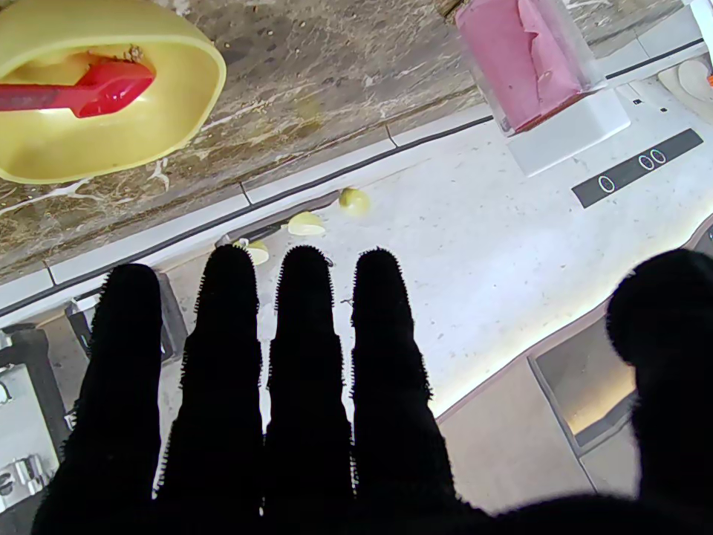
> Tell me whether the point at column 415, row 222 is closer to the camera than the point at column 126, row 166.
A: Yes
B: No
B
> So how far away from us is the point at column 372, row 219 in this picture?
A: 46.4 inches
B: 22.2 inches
B
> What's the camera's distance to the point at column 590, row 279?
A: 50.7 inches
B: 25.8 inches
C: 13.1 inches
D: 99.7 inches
B
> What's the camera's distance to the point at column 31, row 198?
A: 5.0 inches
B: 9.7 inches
B
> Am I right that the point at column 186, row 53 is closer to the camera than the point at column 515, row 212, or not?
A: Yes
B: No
A
